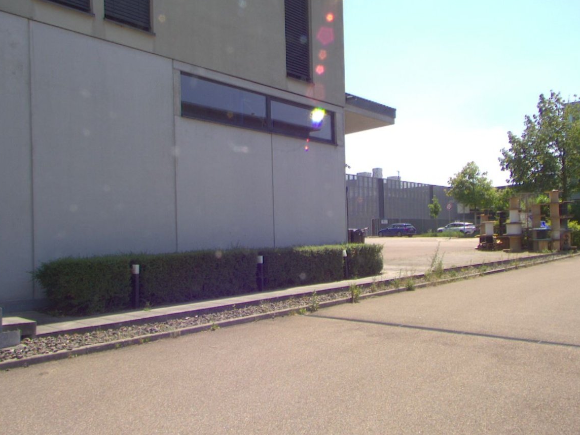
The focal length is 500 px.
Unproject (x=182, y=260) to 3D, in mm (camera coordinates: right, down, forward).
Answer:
(-1973, 765, 9121)

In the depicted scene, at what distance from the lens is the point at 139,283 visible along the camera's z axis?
27.9 ft

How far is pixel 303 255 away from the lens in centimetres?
1153

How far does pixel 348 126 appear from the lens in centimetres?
1728

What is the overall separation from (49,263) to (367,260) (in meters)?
8.05

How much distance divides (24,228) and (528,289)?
34.9ft

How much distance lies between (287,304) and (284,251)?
1919mm

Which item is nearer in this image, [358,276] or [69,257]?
[69,257]

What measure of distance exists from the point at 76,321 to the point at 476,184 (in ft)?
144

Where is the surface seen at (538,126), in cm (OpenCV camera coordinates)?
(1796, -631, 3631)

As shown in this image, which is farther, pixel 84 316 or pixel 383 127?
pixel 383 127

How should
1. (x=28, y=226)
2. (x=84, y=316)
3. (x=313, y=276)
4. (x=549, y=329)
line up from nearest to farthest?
(x=549, y=329) → (x=84, y=316) → (x=28, y=226) → (x=313, y=276)

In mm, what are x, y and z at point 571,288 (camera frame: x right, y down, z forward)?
(6513, 1582, 11523)

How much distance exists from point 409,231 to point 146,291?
47.2m

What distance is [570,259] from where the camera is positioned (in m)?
20.9

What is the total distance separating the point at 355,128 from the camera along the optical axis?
17514 millimetres

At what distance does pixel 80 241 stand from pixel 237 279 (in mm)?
3097

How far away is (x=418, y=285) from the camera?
12437 mm

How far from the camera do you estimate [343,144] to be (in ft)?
48.8

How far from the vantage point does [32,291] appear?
27.5 ft

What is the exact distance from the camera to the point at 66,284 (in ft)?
25.3

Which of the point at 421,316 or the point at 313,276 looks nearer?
the point at 421,316

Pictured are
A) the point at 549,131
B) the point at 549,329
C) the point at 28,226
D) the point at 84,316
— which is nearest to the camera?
the point at 549,329
